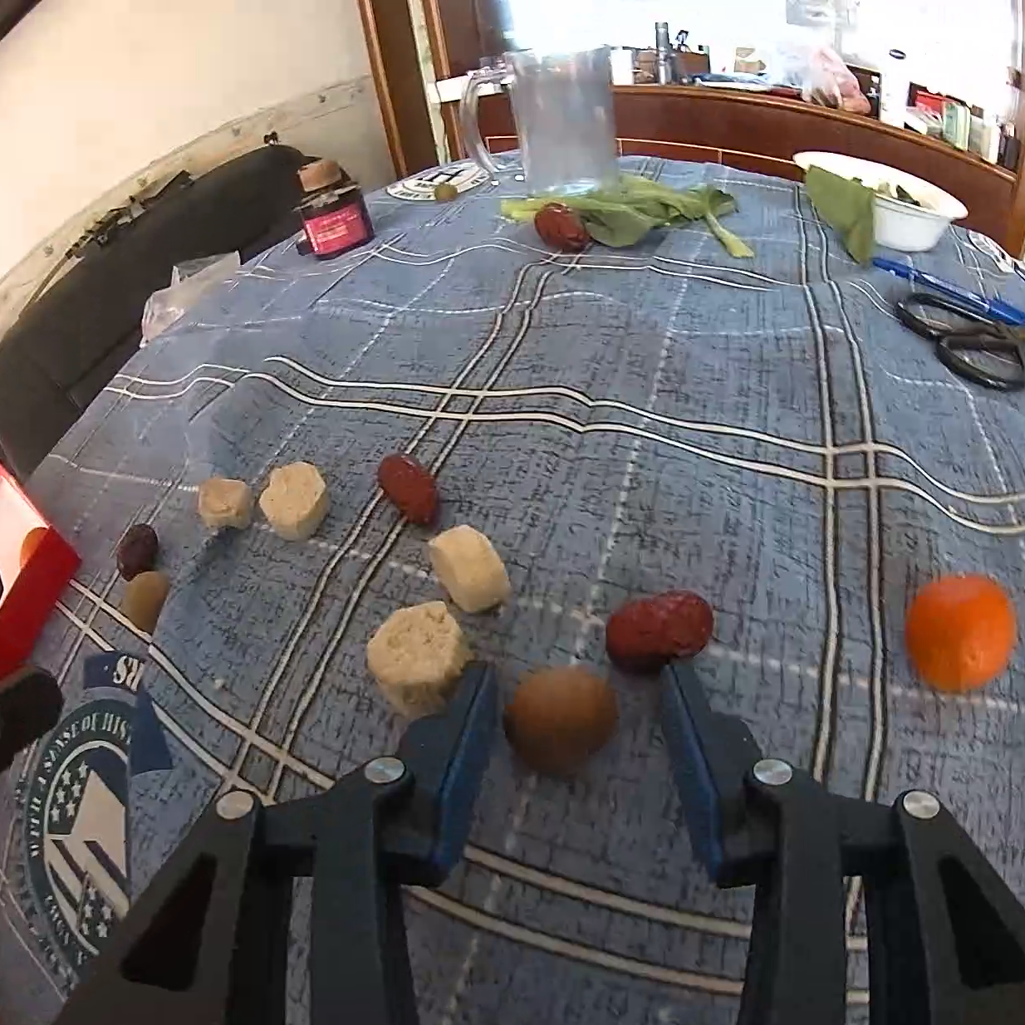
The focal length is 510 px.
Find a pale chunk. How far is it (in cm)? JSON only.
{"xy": [417, 657], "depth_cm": 11.2}
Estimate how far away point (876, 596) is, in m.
0.135
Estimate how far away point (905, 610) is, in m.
0.131
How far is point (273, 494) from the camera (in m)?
0.161
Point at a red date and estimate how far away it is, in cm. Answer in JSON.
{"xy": [660, 630], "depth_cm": 12.4}
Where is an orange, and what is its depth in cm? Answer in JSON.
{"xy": [961, 632], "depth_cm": 10.1}
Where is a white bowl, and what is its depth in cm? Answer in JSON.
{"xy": [914, 213], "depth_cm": 24.9}
